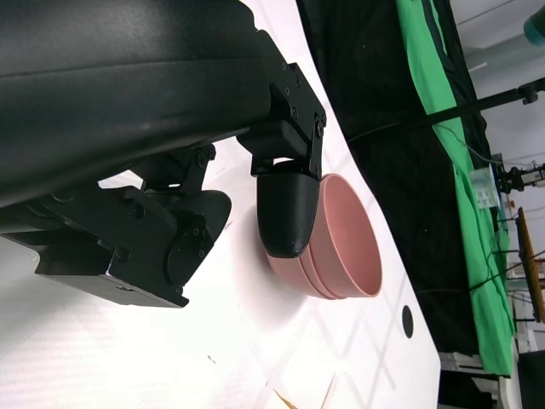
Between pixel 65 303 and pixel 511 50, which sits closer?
pixel 65 303

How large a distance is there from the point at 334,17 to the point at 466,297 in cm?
83.1

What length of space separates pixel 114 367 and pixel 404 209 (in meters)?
0.832

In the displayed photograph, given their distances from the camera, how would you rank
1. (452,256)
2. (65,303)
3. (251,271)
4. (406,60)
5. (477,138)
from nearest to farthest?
(65,303), (251,271), (406,60), (452,256), (477,138)

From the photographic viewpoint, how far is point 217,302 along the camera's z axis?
10.97 inches

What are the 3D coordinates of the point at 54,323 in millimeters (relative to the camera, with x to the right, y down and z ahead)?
(-121, 65, 182)

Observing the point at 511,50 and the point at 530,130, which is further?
the point at 511,50

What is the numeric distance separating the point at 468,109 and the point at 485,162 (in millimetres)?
413

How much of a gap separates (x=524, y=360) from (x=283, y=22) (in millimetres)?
1631

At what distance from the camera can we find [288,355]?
1.101 ft

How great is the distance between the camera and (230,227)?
309mm

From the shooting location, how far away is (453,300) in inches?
37.67

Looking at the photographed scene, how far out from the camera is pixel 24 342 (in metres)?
0.170

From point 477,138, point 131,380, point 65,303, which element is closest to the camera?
point 65,303

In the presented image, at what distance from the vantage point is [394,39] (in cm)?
78.2

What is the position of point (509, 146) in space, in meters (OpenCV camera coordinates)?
(1.230, -0.309, 1.768)

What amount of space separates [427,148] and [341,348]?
1.947 ft

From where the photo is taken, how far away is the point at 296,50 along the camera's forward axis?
49.5 centimetres

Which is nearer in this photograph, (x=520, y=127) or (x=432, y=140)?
(x=432, y=140)

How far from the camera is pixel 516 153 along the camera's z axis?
69.36 inches

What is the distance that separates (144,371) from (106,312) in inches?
1.88

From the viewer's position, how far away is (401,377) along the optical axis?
549 millimetres

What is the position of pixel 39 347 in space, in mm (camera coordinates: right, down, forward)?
(-124, 75, 175)
